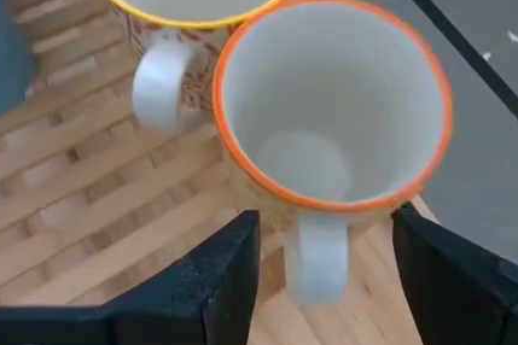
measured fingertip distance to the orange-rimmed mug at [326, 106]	65 mm.
